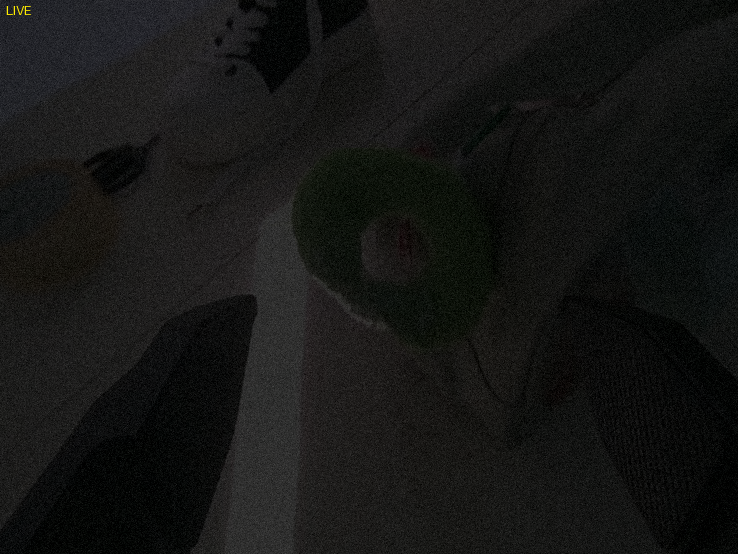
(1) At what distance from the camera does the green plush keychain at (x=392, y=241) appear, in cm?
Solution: 16.3
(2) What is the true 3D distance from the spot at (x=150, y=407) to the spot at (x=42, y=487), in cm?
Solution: 1.4
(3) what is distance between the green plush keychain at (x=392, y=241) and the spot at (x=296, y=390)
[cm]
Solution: 13.8
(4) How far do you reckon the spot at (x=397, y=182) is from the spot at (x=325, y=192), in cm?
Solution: 2.2
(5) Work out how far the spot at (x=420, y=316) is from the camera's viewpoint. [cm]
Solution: 14.8
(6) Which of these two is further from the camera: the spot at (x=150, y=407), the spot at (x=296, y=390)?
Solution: spot at (x=296, y=390)
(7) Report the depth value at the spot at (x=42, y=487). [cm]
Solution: 5.4
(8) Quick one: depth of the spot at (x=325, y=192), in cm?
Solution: 13.6
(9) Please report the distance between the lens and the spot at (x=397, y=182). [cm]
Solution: 13.6
